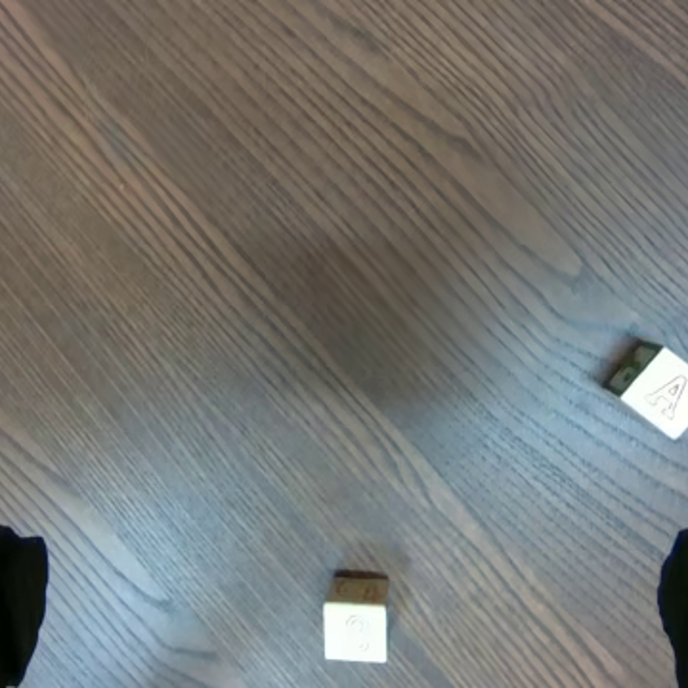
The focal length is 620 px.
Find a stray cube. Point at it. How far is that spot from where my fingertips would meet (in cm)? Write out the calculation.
Where the fingertips would meet: pixel (322, 565), depth ≈ 9.5 cm
Stray cube: pixel (656, 383), depth ≈ 27.1 cm
Forward = object depth − fingertip depth = 27.1 − 9.5 = 17.6 cm
Right of the fingertips ≈ 14.5 cm
Down from the fingertips ≈ -1.7 cm
Distance = √(forward² + right² + down²) = √(17.6² + 14.5² + (-1.7)²) = 22.9 cm
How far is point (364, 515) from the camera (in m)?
0.33
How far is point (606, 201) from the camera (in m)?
0.30
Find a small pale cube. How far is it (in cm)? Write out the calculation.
Pixel: (354, 610)
Opposite edges: (323, 620), (387, 620)
Span in the image = 387 − 323 = 64 px
True span ≈ 3.1 cm
Depth = focal length × true span ÷ span in the image = 620 × 3.1 ÷ 64 = 30.0 cm
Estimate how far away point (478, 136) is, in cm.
30.5
